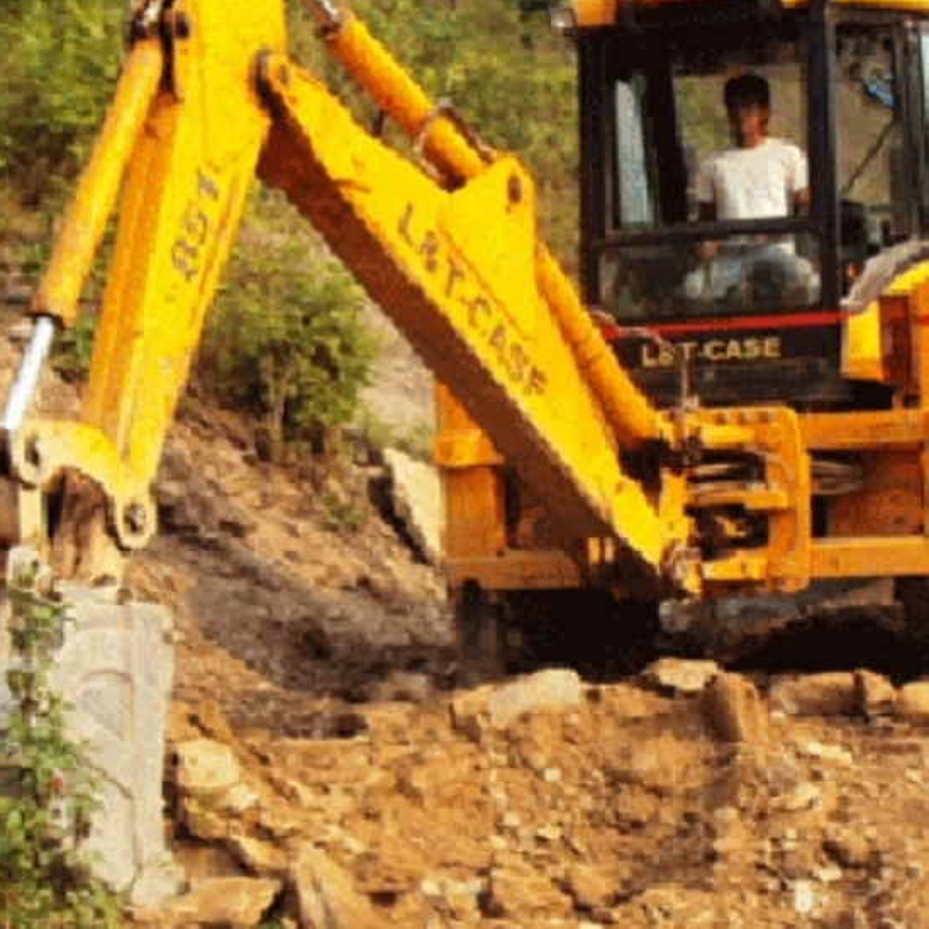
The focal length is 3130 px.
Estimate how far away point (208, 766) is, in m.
7.523
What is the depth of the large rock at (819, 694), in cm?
910.9
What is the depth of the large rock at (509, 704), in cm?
885.2
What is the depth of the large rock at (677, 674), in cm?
906.2
